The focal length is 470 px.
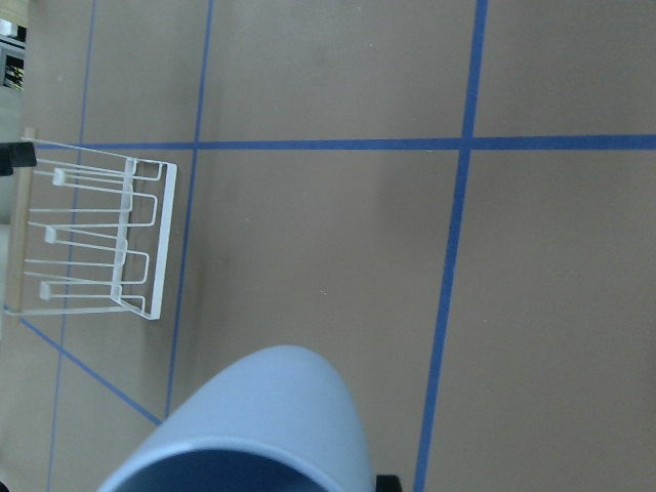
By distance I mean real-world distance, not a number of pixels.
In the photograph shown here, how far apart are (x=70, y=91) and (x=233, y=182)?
0.57 m

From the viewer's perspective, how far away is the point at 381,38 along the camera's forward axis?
45.1 centimetres

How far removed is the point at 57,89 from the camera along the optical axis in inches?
38.46

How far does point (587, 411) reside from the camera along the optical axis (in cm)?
32.7

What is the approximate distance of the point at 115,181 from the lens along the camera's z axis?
742 mm

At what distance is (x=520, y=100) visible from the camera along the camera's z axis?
374 millimetres

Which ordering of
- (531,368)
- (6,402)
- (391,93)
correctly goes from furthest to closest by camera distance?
1. (6,402)
2. (391,93)
3. (531,368)

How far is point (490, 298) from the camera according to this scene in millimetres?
380

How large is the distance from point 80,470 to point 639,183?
903mm

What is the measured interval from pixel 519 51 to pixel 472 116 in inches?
2.35

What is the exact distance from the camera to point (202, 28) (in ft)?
2.11

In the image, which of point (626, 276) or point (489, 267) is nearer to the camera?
point (626, 276)

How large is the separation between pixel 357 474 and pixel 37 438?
1021mm

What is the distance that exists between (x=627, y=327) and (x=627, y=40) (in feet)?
0.65

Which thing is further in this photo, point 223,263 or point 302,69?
point 223,263

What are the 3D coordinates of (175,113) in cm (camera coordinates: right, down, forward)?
(-21.8, -18.7, 67.5)

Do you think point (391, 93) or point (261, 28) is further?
point (261, 28)

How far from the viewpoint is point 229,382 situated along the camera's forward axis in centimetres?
14.7

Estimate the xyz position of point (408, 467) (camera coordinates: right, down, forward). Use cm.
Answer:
(7.0, 19.5, 41.1)

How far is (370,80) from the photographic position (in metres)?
0.46

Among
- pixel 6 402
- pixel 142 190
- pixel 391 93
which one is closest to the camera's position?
pixel 391 93

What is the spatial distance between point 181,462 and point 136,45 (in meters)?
0.78

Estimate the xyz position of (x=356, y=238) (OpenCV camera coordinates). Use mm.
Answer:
(27, -6, 464)
